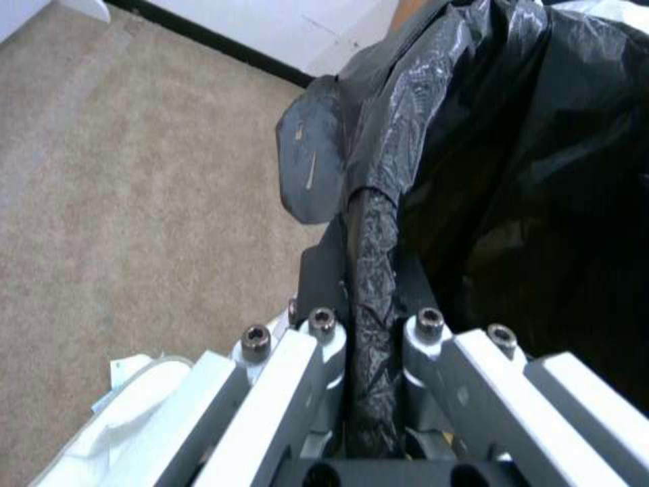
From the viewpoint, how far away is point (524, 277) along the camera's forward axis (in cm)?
19.7

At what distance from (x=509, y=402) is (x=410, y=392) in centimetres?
3.1

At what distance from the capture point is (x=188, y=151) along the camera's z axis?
85.9cm

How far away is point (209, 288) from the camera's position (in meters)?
0.66

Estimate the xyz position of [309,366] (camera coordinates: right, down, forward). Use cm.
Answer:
(-0.4, 2.2, 7.9)

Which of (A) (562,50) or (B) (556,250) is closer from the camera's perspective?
(A) (562,50)

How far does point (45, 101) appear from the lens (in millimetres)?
760

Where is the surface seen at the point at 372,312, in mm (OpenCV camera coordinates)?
(14, 15, 95)

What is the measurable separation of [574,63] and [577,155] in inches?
1.39

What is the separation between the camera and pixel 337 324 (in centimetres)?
9.5

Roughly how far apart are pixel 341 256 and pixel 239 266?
63.7 centimetres

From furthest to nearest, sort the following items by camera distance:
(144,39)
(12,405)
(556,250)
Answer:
(144,39) > (12,405) > (556,250)

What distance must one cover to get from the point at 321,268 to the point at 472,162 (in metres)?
0.10

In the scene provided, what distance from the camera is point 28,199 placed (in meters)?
0.61

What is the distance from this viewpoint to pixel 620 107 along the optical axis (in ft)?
0.51

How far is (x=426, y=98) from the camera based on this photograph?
11.5cm

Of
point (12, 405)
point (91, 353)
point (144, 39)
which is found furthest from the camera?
point (144, 39)

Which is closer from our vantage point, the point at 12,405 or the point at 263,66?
the point at 12,405

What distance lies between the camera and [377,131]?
11.2 centimetres

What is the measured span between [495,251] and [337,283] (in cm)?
13.1

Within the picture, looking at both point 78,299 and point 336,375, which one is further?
point 78,299

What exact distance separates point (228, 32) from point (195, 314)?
90.7 cm

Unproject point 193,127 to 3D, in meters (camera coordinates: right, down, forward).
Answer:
(-0.374, -0.243, 0.922)
